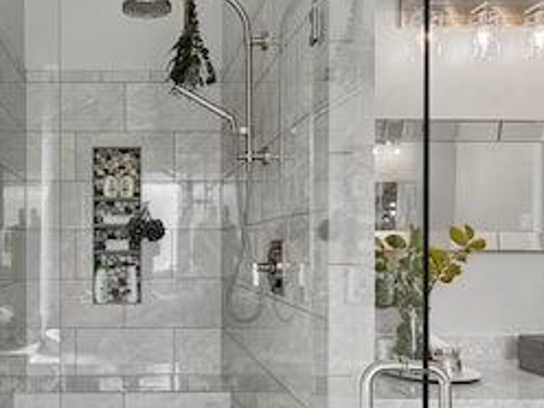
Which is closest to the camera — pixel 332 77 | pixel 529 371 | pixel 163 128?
pixel 332 77

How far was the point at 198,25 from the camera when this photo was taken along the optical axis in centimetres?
396

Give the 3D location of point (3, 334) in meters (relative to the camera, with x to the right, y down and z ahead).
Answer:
(-0.77, 0.38, 2.07)

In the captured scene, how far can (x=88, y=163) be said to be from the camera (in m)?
3.31

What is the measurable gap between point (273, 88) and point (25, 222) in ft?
3.76

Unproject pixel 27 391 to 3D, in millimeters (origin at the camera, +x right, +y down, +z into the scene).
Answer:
(-726, 559, 2141)

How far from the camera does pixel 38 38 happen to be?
6.85 feet

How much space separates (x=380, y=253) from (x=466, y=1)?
1.88m

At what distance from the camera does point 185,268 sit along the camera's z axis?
4.22m

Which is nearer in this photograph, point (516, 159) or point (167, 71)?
point (516, 159)

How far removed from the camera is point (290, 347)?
7.90ft

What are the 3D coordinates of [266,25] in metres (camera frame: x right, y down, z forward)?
(-0.04, -0.67, 2.95)

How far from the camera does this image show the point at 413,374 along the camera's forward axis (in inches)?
45.8

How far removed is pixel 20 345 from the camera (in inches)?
82.1

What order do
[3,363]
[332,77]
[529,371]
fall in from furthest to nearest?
[529,371] → [3,363] → [332,77]

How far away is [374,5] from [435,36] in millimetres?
1689

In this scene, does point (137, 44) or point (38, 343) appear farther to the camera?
point (137, 44)

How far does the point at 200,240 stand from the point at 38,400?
7.07 feet

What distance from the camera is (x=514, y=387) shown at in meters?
2.41

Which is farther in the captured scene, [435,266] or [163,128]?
[163,128]

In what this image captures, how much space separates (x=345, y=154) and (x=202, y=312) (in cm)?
268

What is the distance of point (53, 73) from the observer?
214 centimetres

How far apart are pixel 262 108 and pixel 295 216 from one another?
0.80 meters
